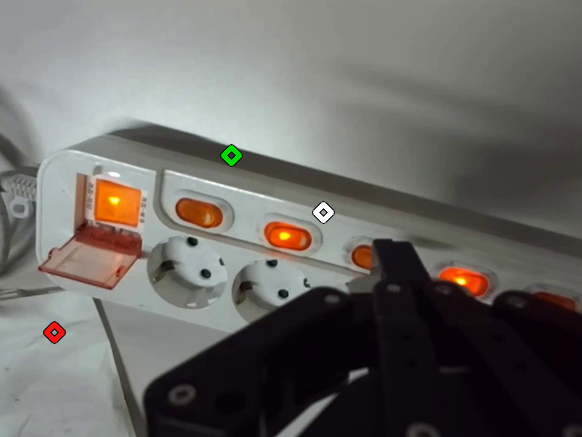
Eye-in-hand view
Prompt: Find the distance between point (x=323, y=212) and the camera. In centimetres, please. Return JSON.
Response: {"answer_cm": 20.2}

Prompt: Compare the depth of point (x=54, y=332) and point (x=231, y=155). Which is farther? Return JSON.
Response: {"answer": "point (x=54, y=332)"}

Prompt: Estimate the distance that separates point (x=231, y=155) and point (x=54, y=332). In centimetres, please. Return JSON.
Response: {"answer_cm": 16.3}

